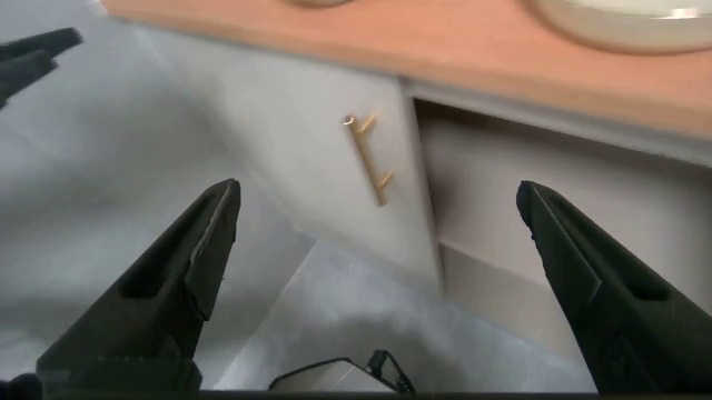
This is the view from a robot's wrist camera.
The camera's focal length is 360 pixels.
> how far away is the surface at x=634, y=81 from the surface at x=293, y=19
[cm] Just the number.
29.2
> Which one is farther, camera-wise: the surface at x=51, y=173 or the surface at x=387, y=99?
surface at x=51, y=173
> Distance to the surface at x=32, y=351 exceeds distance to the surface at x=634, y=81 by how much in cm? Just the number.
36.8
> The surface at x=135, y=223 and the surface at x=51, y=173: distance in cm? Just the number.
15.7
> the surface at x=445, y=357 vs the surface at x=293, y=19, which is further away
surface at x=445, y=357
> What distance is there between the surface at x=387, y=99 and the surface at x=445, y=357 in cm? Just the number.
70.7
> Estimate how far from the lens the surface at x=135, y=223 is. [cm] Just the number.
66.2
